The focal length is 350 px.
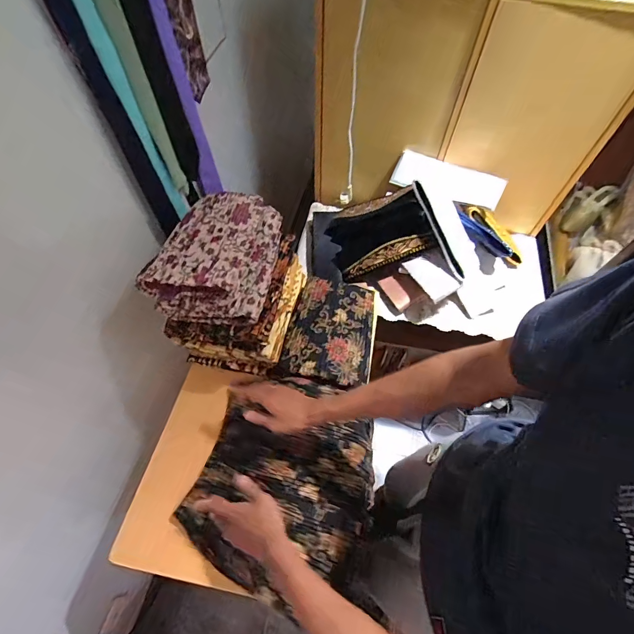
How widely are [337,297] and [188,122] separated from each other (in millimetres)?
476

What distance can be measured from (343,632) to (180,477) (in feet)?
1.403

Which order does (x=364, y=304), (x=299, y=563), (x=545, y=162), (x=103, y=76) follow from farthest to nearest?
(x=545, y=162) > (x=364, y=304) > (x=103, y=76) > (x=299, y=563)

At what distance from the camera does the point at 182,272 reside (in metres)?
0.559

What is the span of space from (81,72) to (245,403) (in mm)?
549

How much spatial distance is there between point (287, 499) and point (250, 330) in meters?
0.296

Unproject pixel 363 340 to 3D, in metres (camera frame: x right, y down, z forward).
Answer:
(0.101, 0.053, 0.757)

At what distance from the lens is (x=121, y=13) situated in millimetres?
526

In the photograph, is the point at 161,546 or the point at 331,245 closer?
the point at 161,546

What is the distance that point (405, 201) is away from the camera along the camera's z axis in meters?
0.859

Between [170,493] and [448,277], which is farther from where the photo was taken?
[448,277]

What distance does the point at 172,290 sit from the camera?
579mm

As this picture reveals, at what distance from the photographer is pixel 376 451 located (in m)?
1.411

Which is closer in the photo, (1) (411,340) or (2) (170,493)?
(2) (170,493)

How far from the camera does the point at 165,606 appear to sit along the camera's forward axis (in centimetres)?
97.3

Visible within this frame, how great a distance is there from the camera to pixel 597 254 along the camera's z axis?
1.066 meters

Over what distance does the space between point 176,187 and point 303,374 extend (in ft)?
1.554

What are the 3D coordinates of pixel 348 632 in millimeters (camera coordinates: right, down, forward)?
(32, 313, 336)

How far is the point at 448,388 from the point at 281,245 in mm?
458

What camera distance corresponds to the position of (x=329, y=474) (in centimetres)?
61.1

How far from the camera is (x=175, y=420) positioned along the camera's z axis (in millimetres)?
702

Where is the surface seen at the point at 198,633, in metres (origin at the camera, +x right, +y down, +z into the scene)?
(-0.340, 0.908, 0.978)

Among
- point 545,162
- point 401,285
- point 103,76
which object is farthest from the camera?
point 545,162
